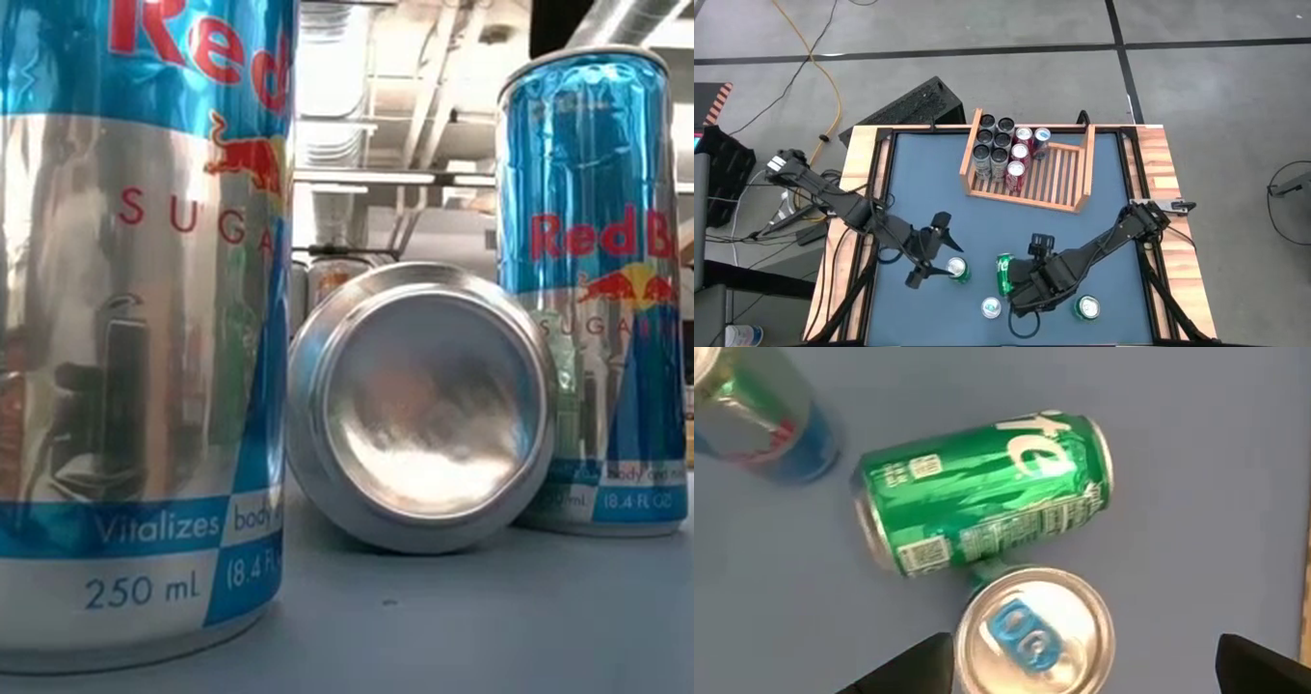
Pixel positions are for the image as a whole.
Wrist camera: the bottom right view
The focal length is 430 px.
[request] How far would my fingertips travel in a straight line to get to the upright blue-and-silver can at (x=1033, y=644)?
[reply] ~0.022 m
